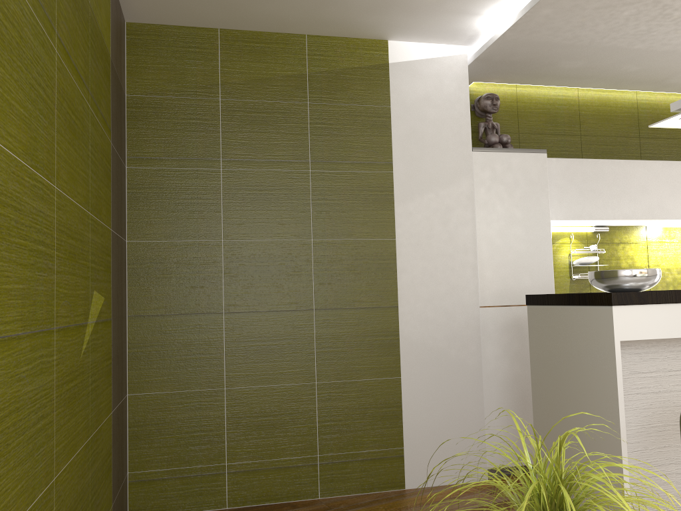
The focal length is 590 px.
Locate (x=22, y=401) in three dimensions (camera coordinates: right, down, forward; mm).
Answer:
(-752, 345, 1393)

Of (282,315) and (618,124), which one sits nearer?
(282,315)

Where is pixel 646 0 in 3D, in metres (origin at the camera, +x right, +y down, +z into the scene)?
(1.62, -1.35, 3.13)

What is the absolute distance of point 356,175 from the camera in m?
3.59

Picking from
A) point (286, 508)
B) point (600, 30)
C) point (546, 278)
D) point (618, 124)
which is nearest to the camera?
point (286, 508)

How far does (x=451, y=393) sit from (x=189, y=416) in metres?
1.56

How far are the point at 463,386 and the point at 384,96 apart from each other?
73.3 inches

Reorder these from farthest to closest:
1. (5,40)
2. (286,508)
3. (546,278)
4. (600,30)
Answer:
1. (546,278)
2. (600,30)
3. (286,508)
4. (5,40)

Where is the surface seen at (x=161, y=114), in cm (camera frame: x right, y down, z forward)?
(-102, -81, 336)

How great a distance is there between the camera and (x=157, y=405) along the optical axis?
324 centimetres

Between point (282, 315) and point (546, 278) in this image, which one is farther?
point (546, 278)

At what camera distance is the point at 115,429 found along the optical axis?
2.78m

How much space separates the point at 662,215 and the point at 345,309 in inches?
96.5

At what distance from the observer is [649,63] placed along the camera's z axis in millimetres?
4000

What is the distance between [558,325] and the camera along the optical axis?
274cm

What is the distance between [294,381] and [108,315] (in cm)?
120

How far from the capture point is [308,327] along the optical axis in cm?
345

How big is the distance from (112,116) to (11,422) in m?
1.86

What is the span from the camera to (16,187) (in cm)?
137

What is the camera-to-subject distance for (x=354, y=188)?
11.7ft

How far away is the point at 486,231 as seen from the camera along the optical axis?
3.76 m

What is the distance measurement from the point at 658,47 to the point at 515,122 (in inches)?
40.0
